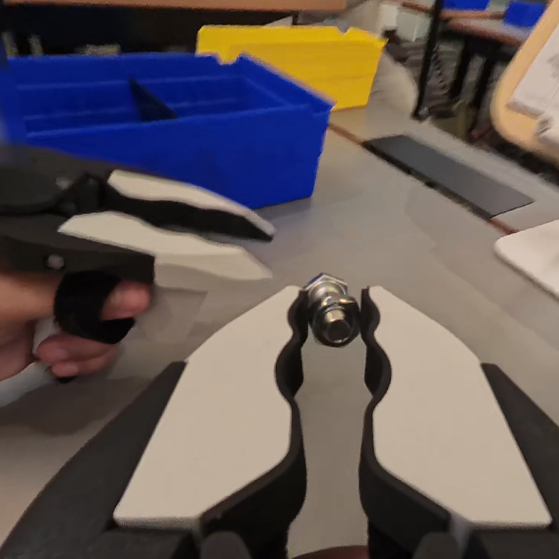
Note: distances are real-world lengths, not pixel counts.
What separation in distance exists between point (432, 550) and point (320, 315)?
0.083 metres

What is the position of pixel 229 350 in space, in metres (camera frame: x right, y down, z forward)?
(-0.011, 0.017, 0.098)

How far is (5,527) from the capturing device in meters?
0.211

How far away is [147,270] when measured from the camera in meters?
0.192

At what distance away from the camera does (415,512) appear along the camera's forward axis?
60mm

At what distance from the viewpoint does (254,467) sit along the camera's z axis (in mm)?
68

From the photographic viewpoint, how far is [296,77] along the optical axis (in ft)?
2.244

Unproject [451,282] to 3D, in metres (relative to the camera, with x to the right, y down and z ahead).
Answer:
(0.166, 0.004, 0.372)

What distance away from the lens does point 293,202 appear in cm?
48.4

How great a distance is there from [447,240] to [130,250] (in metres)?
0.347

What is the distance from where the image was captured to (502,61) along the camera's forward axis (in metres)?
2.372

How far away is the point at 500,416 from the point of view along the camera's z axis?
0.072 metres

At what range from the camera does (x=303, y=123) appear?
422mm

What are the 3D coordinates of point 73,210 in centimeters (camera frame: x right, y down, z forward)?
(-9.2, -3.0, 21.1)
